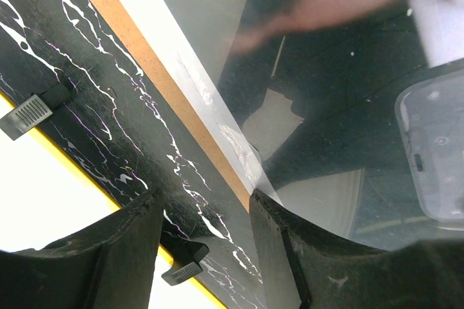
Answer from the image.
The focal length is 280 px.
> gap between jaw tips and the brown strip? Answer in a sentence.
The fingertips are 9.0cm from the brown strip.
